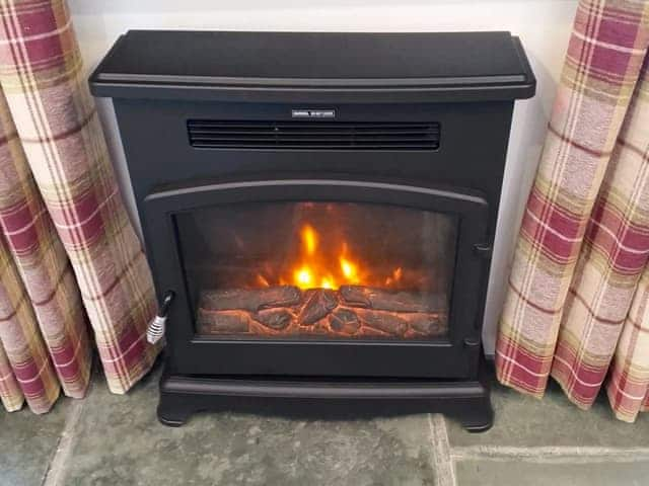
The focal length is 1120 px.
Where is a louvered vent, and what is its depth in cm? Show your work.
Position in the image: (311, 136)
Edges: (190, 134), (437, 136)
Span in the image = √((437 - 190)² + (136 - 134)²) = 247 px
Physical span ≈ 34.6 cm
Depth = focal length · physical span / span in the image = 1120 · 34.6 / 247 = 156.9 cm
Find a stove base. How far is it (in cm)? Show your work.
Position in the image: (325, 397)
Edges: (160, 394), (489, 400)
Span in the image = √((489 - 160)² + (400 - 394)²) = 329 px
Physical span ≈ 53.5 cm
Depth = focal length · physical span / span in the image = 1120 · 53.5 / 329 = 182.1 cm
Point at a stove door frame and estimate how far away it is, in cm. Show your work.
Position in the image: (310, 348)
Edges: (155, 281), (484, 297)
Span in the image = √((484 - 155)² + (297 - 281)²) = 329 px
Physical span ≈ 51.2 cm
Depth = focal length · physical span / span in the image = 1120 · 51.2 / 329 = 174.3 cm
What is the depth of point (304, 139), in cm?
157.4
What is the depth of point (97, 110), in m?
1.721
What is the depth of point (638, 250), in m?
1.641
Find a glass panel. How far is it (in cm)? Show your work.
Position in the image: (317, 269)
Edges: (184, 265), (451, 273)
Span in the image = √((451 - 184)² + (273 - 265)²) = 267 px
Physical span ≈ 41.9 cm
Depth = focal length · physical span / span in the image = 1120 · 41.9 / 267 = 175.8 cm
